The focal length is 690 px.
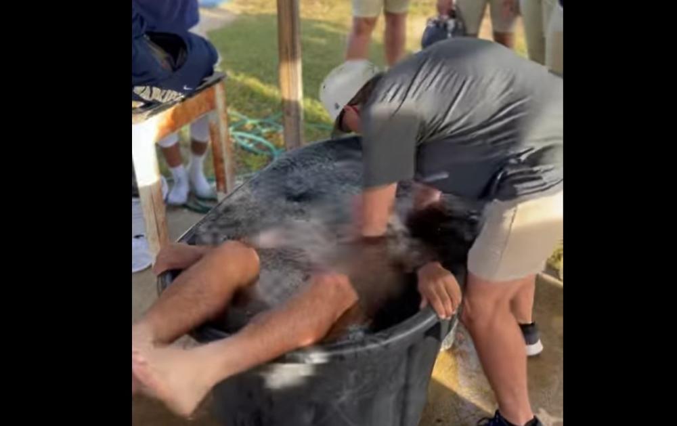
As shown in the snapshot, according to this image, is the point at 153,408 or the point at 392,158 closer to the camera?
the point at 392,158

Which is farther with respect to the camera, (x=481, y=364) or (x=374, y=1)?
(x=374, y=1)

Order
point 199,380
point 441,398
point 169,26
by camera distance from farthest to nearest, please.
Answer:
1. point 169,26
2. point 441,398
3. point 199,380

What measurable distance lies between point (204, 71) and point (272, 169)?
0.69 m

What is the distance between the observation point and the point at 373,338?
1424mm

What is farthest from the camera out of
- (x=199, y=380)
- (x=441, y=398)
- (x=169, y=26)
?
(x=169, y=26)

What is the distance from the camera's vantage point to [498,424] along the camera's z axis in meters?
1.90

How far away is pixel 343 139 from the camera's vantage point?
83.4 inches

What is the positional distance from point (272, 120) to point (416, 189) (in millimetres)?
1909

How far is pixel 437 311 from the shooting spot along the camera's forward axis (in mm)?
1523

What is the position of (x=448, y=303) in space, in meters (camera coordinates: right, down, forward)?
(0.25, 0.21, 1.55)

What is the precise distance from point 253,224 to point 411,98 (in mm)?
643

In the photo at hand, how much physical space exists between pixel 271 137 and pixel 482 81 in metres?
2.23

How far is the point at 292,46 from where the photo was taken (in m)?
2.63

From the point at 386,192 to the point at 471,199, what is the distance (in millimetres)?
375

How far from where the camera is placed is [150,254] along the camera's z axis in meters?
2.48

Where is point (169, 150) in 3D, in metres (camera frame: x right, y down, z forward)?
(-0.73, -0.27, 2.97)

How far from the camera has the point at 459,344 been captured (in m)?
2.26

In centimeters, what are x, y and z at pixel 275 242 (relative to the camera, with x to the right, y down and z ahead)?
(-17, 8, 184)

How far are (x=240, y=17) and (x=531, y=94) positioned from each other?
337cm

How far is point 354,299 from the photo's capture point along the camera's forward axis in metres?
1.64

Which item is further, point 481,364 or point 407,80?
point 481,364

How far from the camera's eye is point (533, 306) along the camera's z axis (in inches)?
93.0
